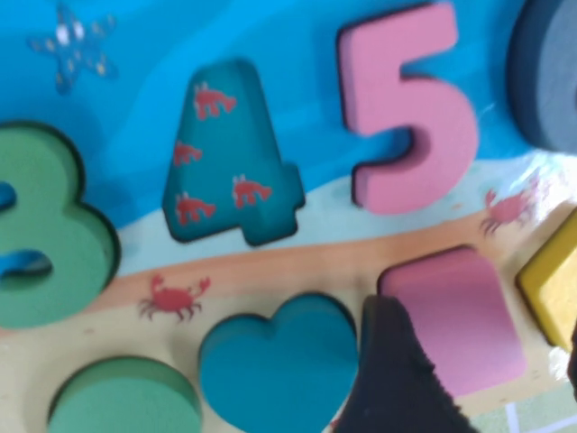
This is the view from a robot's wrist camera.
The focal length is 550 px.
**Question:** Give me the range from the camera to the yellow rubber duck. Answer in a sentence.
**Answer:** I don't see the yellow rubber duck anywhere in the frame.

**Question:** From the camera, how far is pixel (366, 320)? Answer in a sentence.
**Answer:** Pixel (366, 320) lies at roughly 0.104 m from the camera.

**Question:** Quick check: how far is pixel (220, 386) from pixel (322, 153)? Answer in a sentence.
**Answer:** From pixel (220, 386) to pixel (322, 153) it is 0.057 m.

